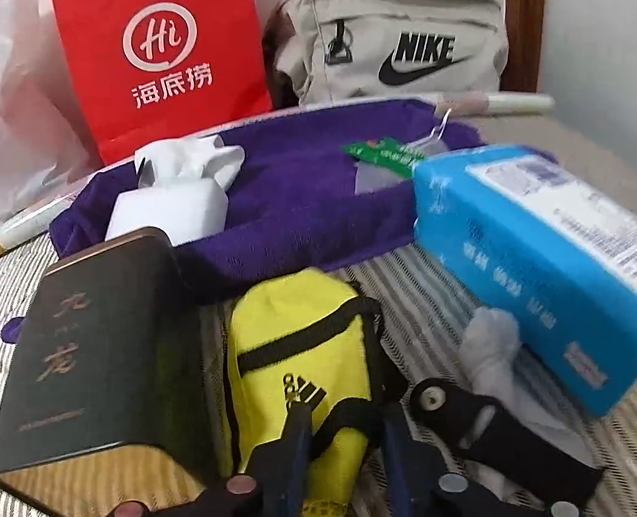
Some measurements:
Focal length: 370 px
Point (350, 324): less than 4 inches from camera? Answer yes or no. no
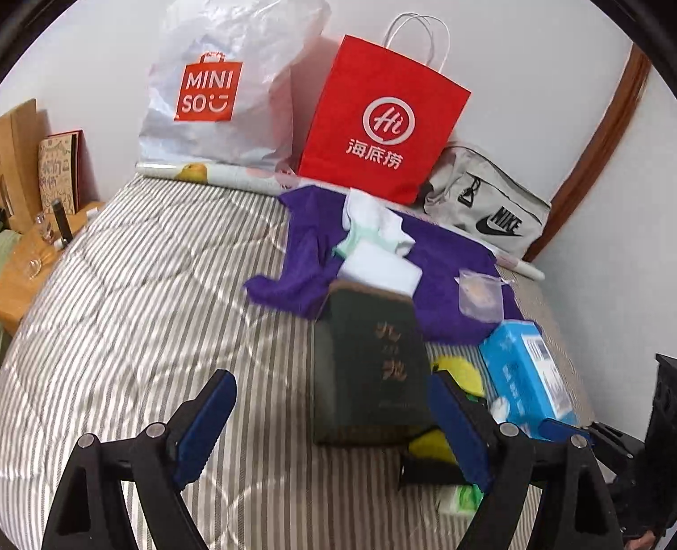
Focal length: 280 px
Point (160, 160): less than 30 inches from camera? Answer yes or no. yes
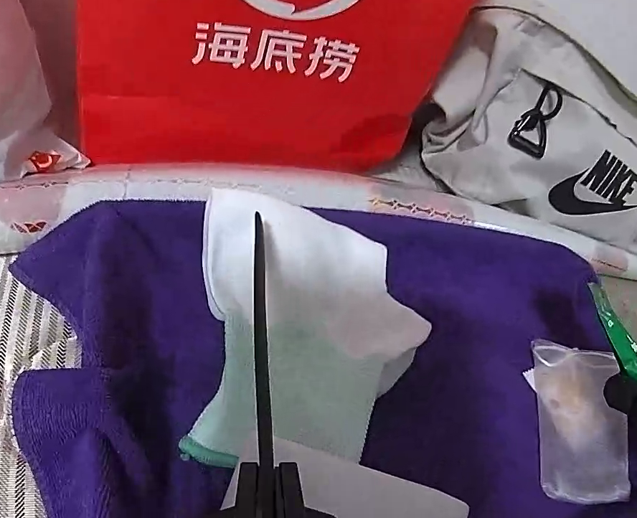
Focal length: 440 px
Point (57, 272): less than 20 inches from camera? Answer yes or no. yes
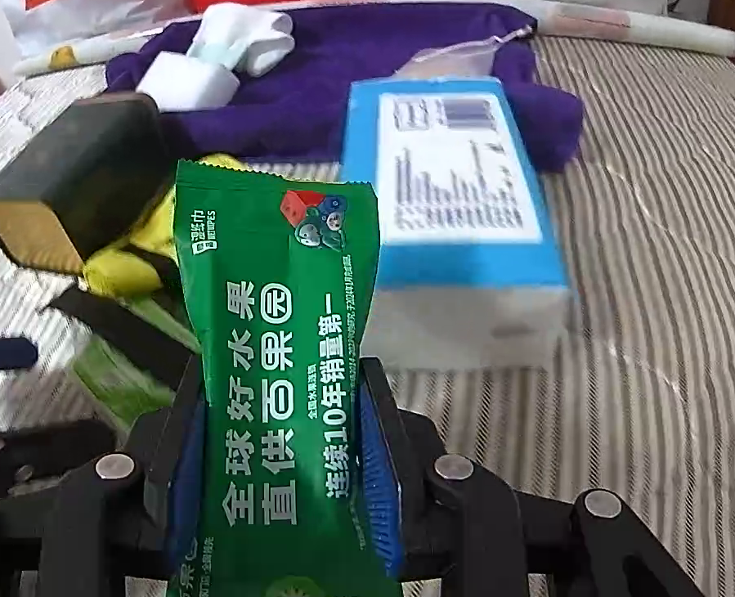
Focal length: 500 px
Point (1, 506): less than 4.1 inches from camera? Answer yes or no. yes
